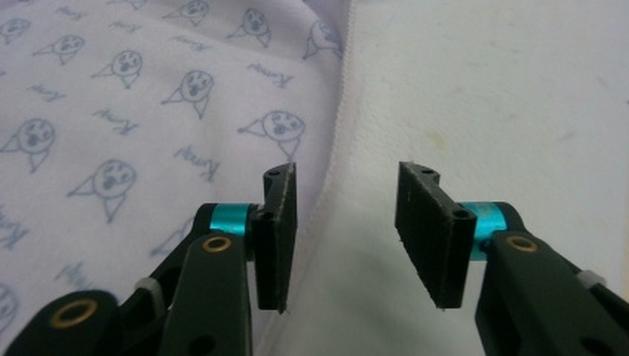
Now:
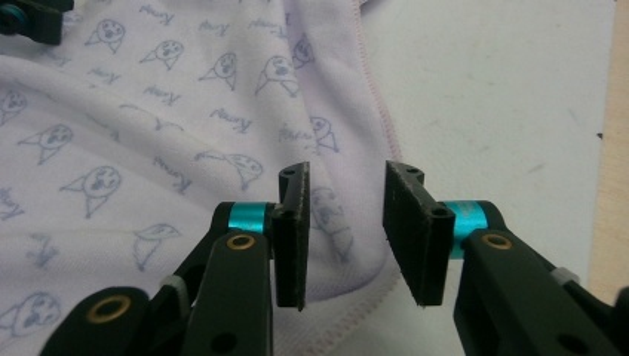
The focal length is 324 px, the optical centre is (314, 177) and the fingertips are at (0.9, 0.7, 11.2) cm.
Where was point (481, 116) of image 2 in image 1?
[507, 84]
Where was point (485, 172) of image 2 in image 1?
[514, 141]
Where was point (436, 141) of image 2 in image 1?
[461, 109]
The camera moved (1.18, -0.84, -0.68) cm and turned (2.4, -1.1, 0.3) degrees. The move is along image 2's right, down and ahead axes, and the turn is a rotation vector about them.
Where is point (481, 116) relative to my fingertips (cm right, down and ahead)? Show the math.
Match in image 1: (507, 84)
Lens distortion: small
Corrected for the turn = (507, 84) rotated by (-2.4, 1.1, -0.3) degrees = (513, 97)
Disparity in x = 513 - 481 = 32 px
Pixels from centre = 513 - 314 = 199 px
Depth = (focal length * move right - pixels from centre * move ahead) / disparity = (324 * 1.18 - 199 * (-0.68)) / 32 = (382.32 - (-135.32)) / 32 = 517.64 / 32 = 16.2 cm
Right of the camera = (x - centre x) * depth / focal length = (481 - 314) * 16.2 / 324 = 8.3 cm
Down from the camera = (y - centre y) * depth / focal length = (116 - 177) * 16.2 / 324 = -3.0 cm
From the fingertips = (right, down, depth) - fingertips = (8.3, -3.0, 16.2) - (0.9, 0.7, 11.2) = (7.4, -3.7, 5.0) cm
Is that point where the fingertips would close? no
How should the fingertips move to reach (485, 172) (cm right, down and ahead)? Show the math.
Match in image 1: (514, 141)
Lens distortion: small
Corrected for the turn = (514, 141) rotated by (-2.4, 1.1, -0.3) degrees = (522, 153)
Disparity in x = 522 - 485 = 37 px
Pixels from centre = 522 - 314 = 208 px
Depth = (focal length * move right - pixels from centre * move ahead) / disparity = (324 * 1.18 - 208 * (-0.68)) / 37 = (382.32 - (-141.44)) / 37 = 523.76 / 37 = 14.2 cm
Right of the camera = (x - centre x) * depth / focal length = (485 - 314) * 14.2 / 324 = 7.5 cm
Down from the camera = (y - centre y) * depth / focal length = (172 - 177) * 14.2 / 324 = -0.2 cm
From the fingertips = (right, down, depth) - fingertips = (7.5, -0.2, 14.2) - (0.9, 0.7, 11.2) = (6.6, -0.9, 3.0) cm
Is that point where the fingertips would close? no
